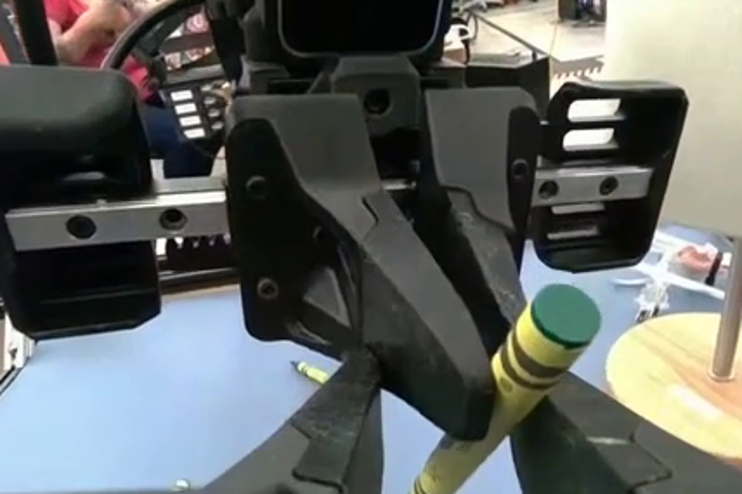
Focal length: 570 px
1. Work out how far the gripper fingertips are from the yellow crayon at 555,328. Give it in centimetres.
4.8cm
